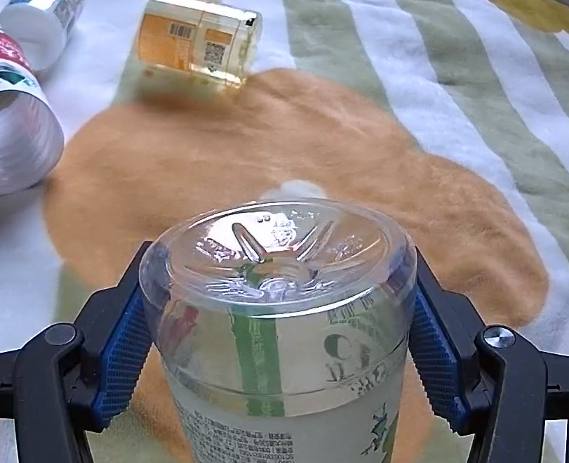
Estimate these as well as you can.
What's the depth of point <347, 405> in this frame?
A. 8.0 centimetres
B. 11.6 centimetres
A. 8.0 centimetres
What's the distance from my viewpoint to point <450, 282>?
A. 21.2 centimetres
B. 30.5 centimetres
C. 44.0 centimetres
A. 21.2 centimetres
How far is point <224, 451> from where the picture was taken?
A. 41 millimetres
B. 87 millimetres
B. 87 millimetres
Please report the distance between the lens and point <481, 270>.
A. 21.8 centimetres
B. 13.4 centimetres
A. 21.8 centimetres
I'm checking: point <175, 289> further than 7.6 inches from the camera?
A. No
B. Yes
A. No
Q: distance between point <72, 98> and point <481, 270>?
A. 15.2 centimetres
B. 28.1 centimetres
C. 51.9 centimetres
B. 28.1 centimetres
